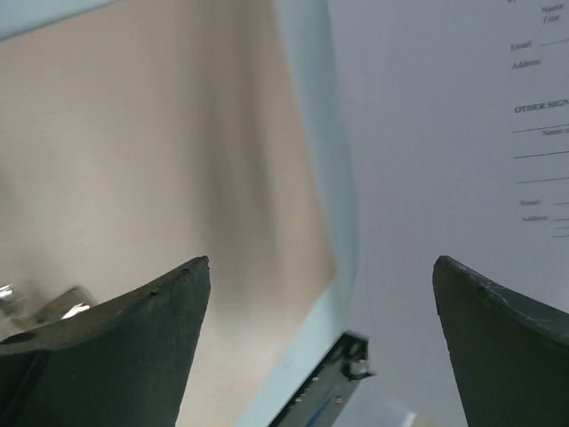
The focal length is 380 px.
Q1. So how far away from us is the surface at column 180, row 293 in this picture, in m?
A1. Approx. 0.122 metres

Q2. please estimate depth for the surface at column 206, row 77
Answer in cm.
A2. Approx. 23.3 centimetres

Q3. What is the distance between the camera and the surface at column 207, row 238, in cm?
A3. Approx. 26.2 centimetres

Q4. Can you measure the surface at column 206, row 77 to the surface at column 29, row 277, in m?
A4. Approx. 0.138 metres

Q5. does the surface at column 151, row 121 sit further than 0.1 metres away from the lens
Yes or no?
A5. Yes

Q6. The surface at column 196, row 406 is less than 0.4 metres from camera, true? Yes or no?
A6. Yes

